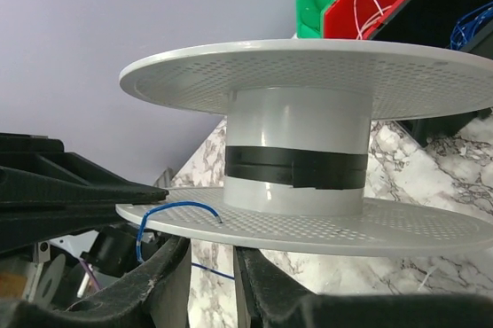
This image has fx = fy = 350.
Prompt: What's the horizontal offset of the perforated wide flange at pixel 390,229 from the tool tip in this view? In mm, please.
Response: 69 right

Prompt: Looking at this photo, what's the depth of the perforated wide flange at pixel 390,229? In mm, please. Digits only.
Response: 131

